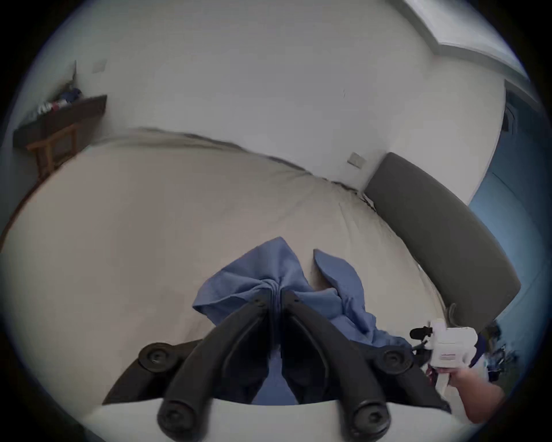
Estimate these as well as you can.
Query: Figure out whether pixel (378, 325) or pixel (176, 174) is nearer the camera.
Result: Should be pixel (378, 325).
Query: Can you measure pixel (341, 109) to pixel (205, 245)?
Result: It comes to 116 cm.
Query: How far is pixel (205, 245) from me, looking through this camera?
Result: Depth: 35 cm.
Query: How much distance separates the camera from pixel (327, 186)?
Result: 114 cm or so.
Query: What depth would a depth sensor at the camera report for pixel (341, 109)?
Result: Looks like 89 cm.
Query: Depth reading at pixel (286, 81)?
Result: It's about 75 cm away.
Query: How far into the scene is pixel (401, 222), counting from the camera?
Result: It's roughly 97 cm from the lens.
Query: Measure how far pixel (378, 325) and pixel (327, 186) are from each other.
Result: The distance is about 96 cm.
